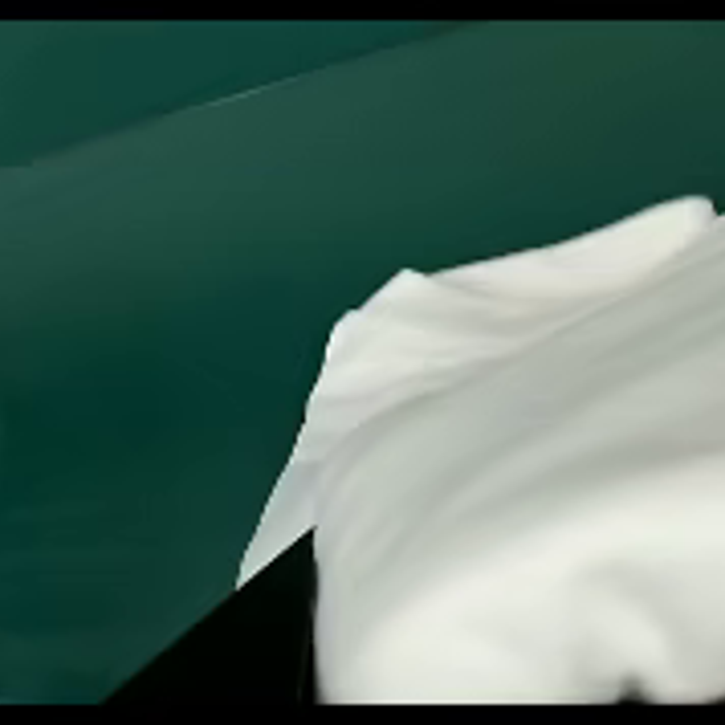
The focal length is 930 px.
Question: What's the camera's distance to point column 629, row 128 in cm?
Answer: 42.6

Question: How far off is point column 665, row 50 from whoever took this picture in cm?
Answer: 42.9

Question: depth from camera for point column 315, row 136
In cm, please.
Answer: 48.2

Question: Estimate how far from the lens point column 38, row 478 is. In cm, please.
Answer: 48.3

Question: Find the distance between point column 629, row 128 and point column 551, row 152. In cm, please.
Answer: 3.4

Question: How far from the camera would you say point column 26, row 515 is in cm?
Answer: 47.9

